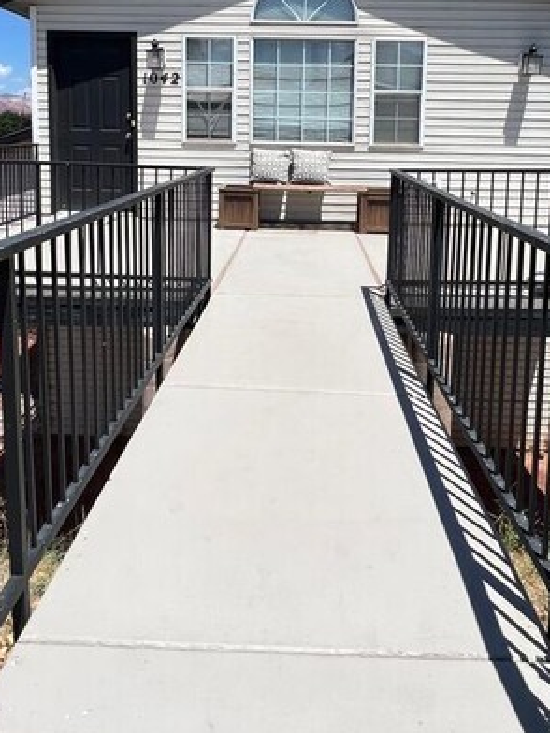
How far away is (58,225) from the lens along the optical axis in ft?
7.33

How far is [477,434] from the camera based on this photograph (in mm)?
2944

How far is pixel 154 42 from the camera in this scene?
8432mm

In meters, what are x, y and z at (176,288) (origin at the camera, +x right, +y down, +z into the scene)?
(-0.54, -0.46, 4.23)

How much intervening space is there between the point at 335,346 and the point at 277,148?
17.2 ft

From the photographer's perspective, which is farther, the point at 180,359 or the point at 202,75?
the point at 202,75

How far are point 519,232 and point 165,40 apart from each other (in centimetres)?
731

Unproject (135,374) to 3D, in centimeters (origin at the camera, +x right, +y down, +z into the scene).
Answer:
(-60, 1, 335)

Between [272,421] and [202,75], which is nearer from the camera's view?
[272,421]

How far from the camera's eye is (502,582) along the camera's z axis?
7.43 feet

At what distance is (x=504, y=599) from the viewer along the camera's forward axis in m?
2.19

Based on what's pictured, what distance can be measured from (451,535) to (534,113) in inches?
288

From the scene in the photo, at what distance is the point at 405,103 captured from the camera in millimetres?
8575

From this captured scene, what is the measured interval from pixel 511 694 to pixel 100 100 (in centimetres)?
832

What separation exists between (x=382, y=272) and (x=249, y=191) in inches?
108

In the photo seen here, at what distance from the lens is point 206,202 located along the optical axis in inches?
201

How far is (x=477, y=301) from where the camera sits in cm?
330

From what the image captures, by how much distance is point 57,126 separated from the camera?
28.8 feet

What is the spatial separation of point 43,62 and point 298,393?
6.90 meters

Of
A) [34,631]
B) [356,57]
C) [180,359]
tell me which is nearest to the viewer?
[34,631]

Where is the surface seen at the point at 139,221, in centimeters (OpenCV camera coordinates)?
(-63, -69, 348)

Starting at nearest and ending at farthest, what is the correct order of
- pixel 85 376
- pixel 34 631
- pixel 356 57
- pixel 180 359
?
pixel 34 631
pixel 85 376
pixel 180 359
pixel 356 57

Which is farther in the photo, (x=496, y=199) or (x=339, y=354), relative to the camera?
(x=496, y=199)
